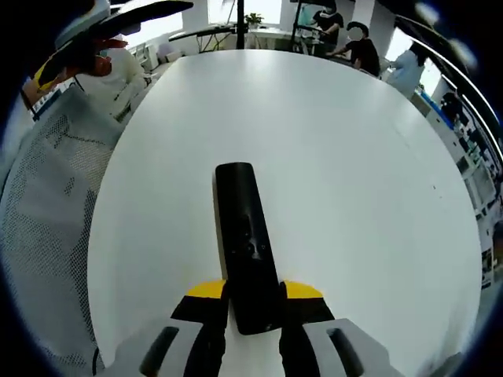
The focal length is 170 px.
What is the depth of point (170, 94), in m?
0.256
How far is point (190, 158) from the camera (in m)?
0.179
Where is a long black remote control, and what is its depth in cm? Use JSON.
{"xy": [254, 286], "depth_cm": 10.5}
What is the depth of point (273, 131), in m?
0.203
